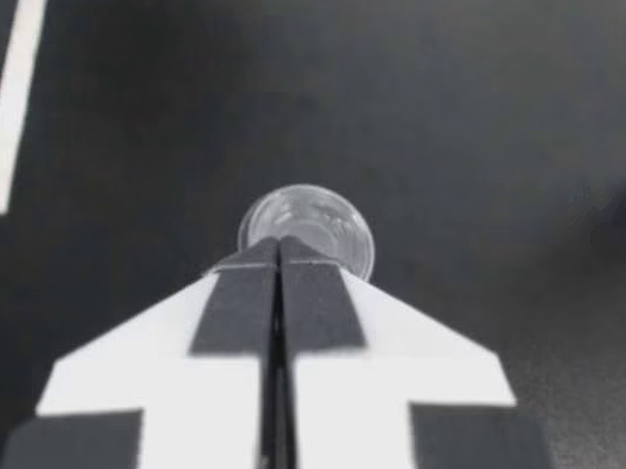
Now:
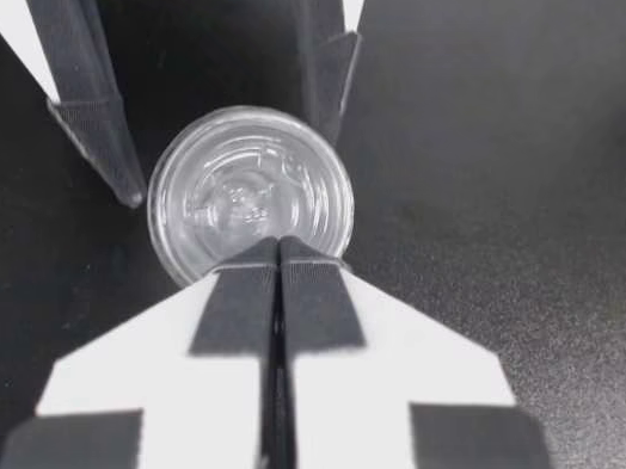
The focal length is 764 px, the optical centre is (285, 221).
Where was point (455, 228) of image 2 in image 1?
[439, 284]
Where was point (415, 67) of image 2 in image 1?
[424, 168]
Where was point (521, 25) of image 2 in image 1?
[502, 151]
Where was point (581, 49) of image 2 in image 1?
[541, 175]
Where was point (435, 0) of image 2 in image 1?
[444, 123]
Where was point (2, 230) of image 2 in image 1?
[131, 231]
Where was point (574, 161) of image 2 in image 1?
[526, 252]
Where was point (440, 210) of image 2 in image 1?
[430, 270]
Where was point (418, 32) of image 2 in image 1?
[430, 144]
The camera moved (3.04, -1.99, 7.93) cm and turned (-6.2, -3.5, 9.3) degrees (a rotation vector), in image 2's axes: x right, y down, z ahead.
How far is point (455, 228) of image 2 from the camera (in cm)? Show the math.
Same point in image 1: (439, 284)
Lens distortion: small
Without the rotation = (439, 284) rotated by (6.2, 3.5, -9.3) degrees = (489, 172)
Disparity in y = 172 - 228 = -56 px
Pixels from centre = 172 - 221 = -49 px
Depth = (focal length * move down - pixels from centre * move ahead) / disparity = (764 * (-1.99) - (-49) * 7.93) / (-56) = (-1520.36 - (-388.57)) / (-56) = -1131.79 / (-56) = 20.2 cm
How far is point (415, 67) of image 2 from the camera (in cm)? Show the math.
Same point in image 1: (424, 168)
Lens distortion: small
Without the rotation = (424, 168) rotated by (6.2, 3.5, -9.3) degrees = (458, 57)
Disparity in x = 458 - 415 = 43 px
Pixels from centre = 458 - 285 = 173 px
Depth = (focal length * move right - pixels from centre * move ahead) / disparity = (764 * 3.04 - 173 * 7.93) / 43 = (2322.56 - 1371.89) / 43 = 950.67 / 43 = 22.1 cm
